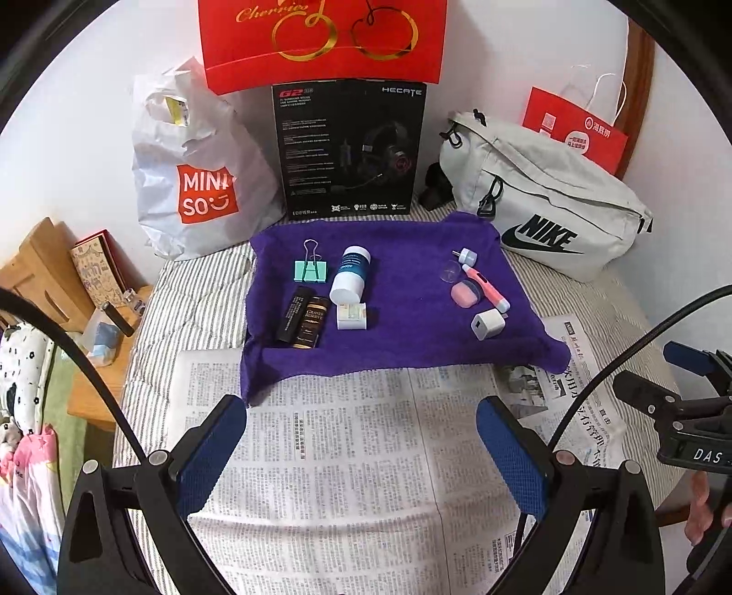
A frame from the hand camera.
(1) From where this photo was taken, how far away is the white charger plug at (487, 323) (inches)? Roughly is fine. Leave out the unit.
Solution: 12
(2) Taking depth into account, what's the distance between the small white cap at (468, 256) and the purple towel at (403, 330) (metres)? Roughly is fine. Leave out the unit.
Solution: 0.15
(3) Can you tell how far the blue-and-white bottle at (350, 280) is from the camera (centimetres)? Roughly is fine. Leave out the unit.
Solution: 32
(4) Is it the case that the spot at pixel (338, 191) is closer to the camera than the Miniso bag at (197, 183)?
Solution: nope
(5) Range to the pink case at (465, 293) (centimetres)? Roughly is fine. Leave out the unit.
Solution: 33
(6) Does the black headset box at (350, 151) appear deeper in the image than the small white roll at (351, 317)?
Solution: yep
